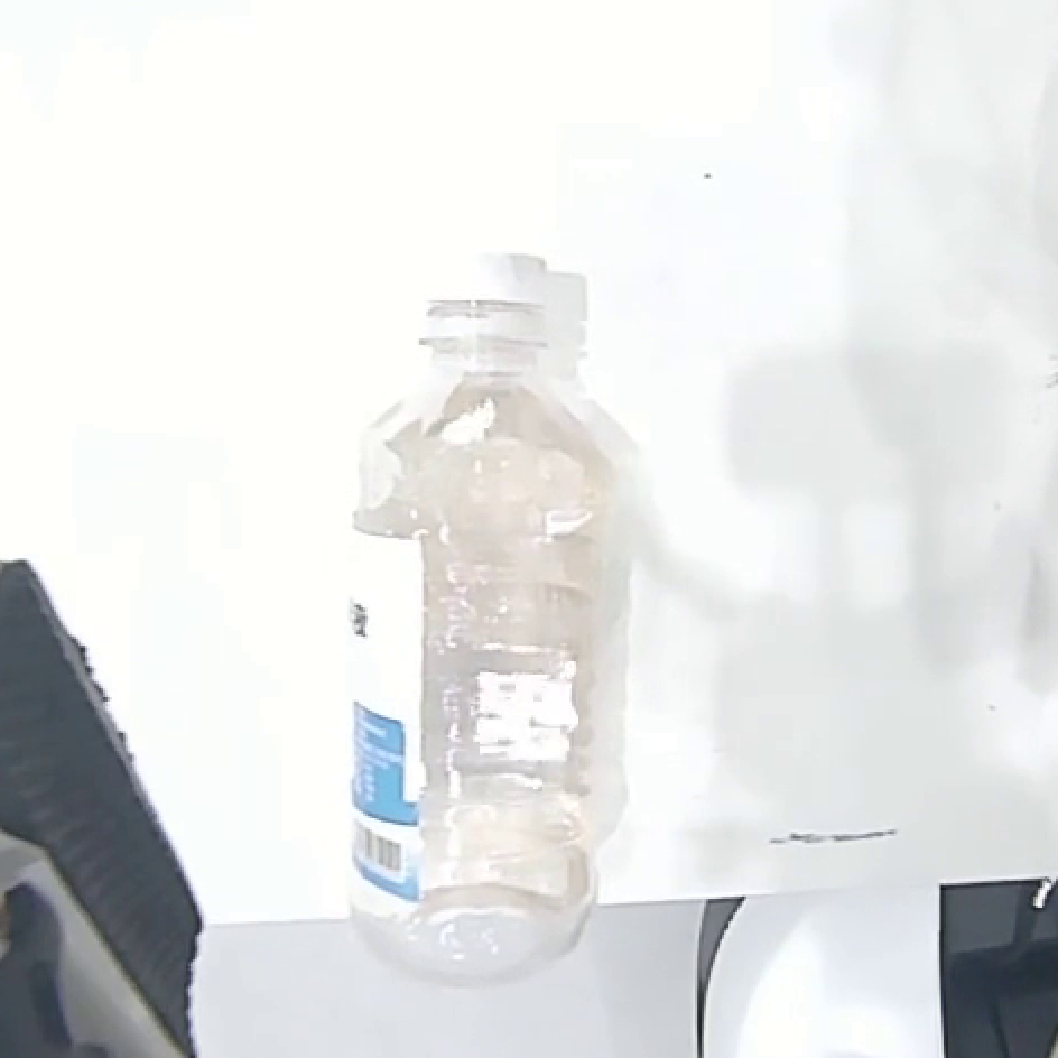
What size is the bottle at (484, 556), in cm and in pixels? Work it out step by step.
True span: about 18.8 cm
Edges: (484, 261), (484, 980)
Apparent span = 980 - 261 = 719 px
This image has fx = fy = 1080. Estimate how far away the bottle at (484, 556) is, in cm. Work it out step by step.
Distance from the camera = focal length * true span / apparent span = 1080 * 18.8 / 719 = 28.2 cm
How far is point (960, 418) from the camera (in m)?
0.29
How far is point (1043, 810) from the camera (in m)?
0.31
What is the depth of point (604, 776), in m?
0.31
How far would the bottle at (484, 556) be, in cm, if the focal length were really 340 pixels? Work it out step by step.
Distance from the camera = focal length * true span / apparent span = 340 * 18.8 / 719 = 8.9 cm
